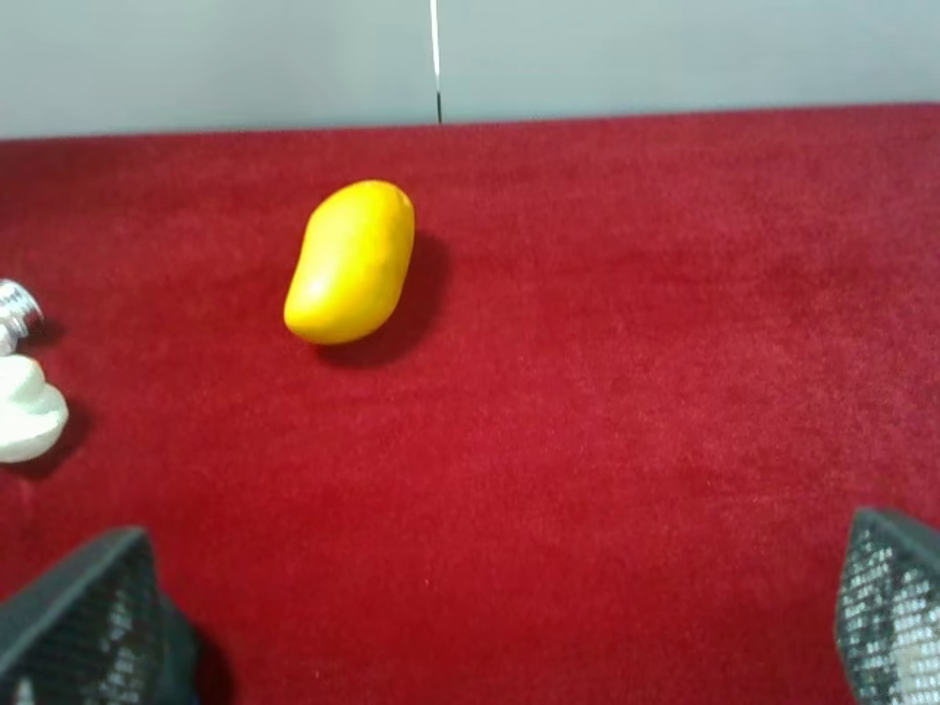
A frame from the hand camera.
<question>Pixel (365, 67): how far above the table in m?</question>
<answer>0.039 m</answer>
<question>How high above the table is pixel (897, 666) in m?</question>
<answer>0.276 m</answer>
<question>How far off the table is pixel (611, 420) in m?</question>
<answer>0.000 m</answer>
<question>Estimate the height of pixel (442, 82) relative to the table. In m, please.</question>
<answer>0.025 m</answer>
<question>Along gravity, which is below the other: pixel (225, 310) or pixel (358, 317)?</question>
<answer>Pixel (225, 310)</answer>
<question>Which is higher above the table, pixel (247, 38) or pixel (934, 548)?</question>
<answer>Pixel (934, 548)</answer>
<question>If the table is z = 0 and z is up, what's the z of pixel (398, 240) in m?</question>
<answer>0.040 m</answer>
